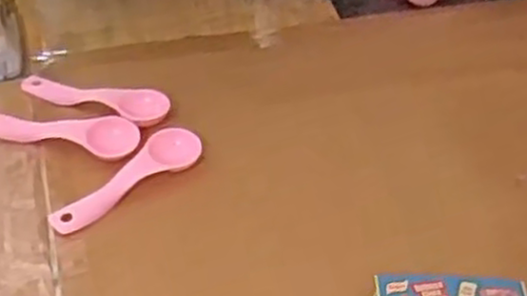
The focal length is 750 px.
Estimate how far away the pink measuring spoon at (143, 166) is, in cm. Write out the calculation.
Edge pixels: (48, 223), (198, 136)
Real size across the line of sight ~ 11.2 cm
Size in the image = sqrt((198 - 48)**2 + (223 - 136)**2) = 173 px
Depth = focal length * real size / size in the image = 750 * 11.2 / 173 = 48.6 cm
